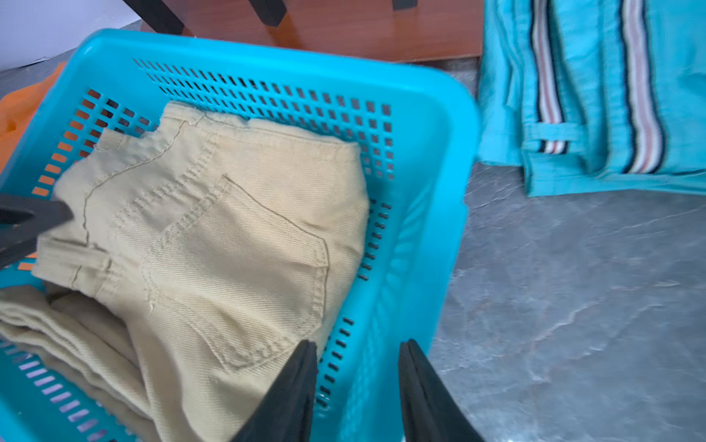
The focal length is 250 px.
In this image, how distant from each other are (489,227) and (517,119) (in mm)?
85

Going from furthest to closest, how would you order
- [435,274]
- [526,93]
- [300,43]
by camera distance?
[300,43] > [526,93] > [435,274]

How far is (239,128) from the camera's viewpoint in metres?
0.205

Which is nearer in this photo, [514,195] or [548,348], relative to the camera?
[548,348]

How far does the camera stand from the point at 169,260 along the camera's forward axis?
182mm

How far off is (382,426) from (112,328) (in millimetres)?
212

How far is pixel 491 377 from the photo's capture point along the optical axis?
18.1 centimetres

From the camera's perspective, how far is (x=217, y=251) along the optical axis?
0.186 meters

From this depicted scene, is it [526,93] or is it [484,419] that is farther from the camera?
[526,93]

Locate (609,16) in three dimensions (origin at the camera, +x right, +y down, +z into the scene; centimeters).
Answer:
(19.5, -14.2, 18.7)

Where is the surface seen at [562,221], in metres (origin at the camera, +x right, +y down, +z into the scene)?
(0.165, 0.003, 0.193)

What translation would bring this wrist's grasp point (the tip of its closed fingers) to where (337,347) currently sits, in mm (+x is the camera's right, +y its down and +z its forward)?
(-12, 45, 102)

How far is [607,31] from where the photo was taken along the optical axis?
7.28 inches

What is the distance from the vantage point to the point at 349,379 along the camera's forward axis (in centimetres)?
18.7

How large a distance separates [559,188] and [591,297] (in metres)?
0.077

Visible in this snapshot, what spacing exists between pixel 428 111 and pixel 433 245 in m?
0.071

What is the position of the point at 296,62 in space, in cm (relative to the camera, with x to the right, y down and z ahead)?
(-3.5, -9.1, 15.5)

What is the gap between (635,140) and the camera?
0.531 feet

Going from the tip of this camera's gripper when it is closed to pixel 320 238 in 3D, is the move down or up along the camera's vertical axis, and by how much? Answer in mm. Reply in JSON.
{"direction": "up", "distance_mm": 37}

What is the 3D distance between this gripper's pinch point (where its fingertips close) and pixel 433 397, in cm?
3.6

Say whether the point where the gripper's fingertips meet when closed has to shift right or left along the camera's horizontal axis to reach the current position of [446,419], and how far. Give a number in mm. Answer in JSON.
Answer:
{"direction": "right", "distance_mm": 22}

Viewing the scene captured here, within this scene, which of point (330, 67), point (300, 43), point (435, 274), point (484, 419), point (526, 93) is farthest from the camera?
point (300, 43)

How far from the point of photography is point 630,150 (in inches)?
6.37

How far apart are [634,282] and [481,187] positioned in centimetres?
11.8

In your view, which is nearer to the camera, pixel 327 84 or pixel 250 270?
pixel 327 84

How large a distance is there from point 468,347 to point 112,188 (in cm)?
30.8

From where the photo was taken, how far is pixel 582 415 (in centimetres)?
16.5
